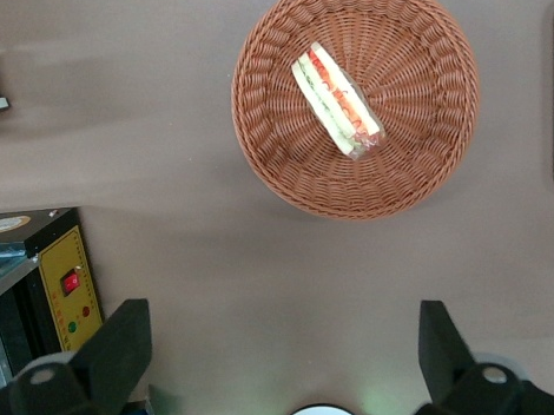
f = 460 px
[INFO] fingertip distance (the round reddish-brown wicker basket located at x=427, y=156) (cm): 44.9
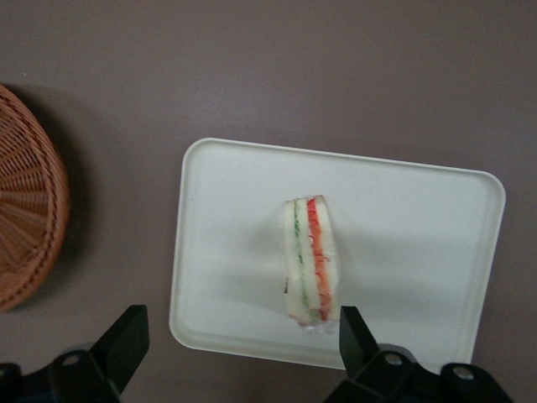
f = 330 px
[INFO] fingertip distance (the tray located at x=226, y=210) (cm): 24.4
